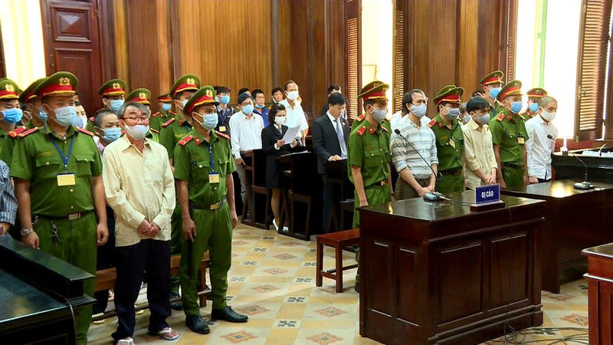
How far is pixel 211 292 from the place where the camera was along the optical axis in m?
4.20

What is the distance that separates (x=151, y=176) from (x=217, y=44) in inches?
260

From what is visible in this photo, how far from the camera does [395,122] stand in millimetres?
7332

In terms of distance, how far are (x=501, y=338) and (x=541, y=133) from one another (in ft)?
9.34

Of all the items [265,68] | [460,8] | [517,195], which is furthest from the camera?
[265,68]

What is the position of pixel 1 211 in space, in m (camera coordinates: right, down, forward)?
(-1.55, 0.20, 3.17)

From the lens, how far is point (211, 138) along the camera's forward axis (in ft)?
13.2

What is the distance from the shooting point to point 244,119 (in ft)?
26.1

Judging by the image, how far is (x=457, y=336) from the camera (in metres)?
3.60

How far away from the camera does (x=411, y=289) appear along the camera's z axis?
11.5 ft

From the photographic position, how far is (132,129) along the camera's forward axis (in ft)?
11.7

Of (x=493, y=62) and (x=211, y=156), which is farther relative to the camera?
(x=493, y=62)

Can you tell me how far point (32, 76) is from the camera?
800 cm

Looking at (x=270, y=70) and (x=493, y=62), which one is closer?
(x=493, y=62)

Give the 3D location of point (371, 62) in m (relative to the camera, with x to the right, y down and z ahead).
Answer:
(1.12, -1.91, 10.87)

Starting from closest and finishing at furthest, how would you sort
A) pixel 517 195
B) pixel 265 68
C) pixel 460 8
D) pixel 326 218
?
pixel 517 195, pixel 326 218, pixel 460 8, pixel 265 68

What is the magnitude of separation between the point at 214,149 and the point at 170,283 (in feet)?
2.91

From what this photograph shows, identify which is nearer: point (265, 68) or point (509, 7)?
point (509, 7)

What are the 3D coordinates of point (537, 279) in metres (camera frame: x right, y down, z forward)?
(1.49, 0.69, 4.03)

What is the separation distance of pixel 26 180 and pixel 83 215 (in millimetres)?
351

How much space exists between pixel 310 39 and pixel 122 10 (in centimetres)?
294

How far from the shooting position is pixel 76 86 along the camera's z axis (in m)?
3.80

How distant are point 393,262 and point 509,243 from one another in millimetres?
778
